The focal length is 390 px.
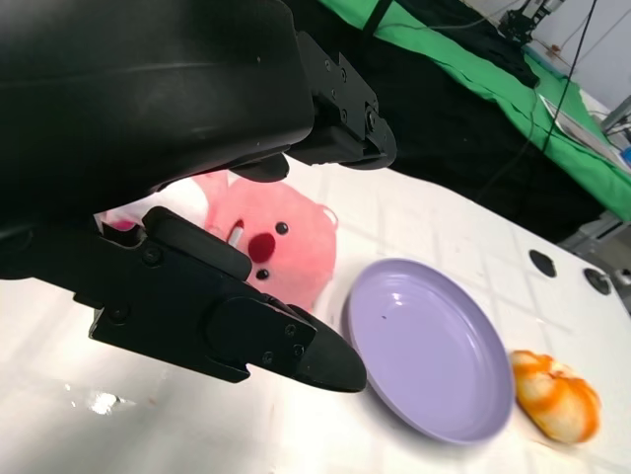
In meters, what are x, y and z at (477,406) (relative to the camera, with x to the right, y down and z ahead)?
(0.161, 0.174, 0.400)

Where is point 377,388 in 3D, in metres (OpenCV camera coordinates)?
(0.050, 0.134, 0.346)

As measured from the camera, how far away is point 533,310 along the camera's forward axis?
22.49 inches

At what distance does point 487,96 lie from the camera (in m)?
0.850

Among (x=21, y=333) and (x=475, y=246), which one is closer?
(x=21, y=333)

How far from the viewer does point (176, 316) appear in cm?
8.8

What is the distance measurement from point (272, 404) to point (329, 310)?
0.115 m

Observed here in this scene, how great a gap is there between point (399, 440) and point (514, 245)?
1.482ft

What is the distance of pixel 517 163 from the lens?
0.906 m

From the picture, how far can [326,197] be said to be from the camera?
0.514 meters

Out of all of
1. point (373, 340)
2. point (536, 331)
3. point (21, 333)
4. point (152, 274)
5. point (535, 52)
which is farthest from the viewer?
point (535, 52)

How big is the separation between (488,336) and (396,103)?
597mm

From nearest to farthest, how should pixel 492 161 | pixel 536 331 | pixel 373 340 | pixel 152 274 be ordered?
pixel 152 274
pixel 373 340
pixel 536 331
pixel 492 161

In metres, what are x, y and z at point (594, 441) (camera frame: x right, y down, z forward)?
(0.320, 0.240, 0.454)

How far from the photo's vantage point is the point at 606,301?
2.292ft

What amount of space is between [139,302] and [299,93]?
0.187ft

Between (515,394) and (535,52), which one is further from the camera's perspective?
(535,52)

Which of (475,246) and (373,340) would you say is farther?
(475,246)

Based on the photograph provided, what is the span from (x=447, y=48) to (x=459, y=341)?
0.744 meters

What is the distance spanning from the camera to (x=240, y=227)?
11.40 inches

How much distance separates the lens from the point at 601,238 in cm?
98.5

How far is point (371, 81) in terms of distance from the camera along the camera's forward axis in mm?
869

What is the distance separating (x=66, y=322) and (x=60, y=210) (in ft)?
0.877
